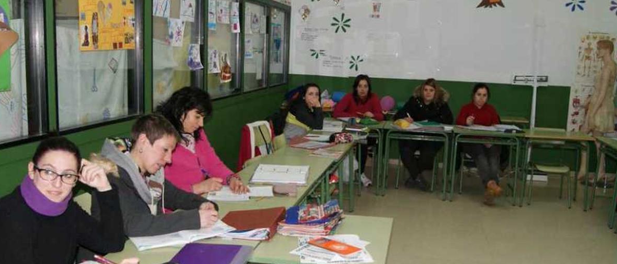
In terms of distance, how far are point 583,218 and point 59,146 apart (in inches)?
212

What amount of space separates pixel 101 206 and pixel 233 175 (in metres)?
1.56

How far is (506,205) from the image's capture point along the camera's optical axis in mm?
6619

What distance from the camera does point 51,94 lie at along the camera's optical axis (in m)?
3.30

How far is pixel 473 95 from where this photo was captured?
7230 millimetres

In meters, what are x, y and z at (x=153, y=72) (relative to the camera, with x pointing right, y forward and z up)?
(-1.13, 4.64, 0.44)

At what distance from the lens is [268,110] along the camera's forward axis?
304 inches

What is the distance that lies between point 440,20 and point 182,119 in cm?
528

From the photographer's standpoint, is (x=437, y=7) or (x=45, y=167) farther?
(x=437, y=7)

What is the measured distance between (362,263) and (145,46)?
8.43 feet

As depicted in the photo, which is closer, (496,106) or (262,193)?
(262,193)

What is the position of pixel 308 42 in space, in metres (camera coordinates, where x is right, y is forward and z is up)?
(0.00, 8.63, 1.21)

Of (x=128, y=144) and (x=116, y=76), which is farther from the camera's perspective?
(x=116, y=76)

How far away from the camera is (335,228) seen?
294 centimetres

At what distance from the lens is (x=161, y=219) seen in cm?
269

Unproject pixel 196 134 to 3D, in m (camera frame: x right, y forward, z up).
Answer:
(-0.74, 4.19, -0.02)

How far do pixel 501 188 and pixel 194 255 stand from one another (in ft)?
17.5

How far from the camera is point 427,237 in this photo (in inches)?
211

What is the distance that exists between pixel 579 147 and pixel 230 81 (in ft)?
12.2

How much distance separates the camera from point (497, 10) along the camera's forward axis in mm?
8143

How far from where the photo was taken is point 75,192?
3.49 m

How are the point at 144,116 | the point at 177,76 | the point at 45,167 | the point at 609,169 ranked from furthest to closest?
the point at 609,169 → the point at 177,76 → the point at 144,116 → the point at 45,167

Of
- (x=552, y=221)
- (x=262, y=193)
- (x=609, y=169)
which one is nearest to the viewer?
(x=262, y=193)
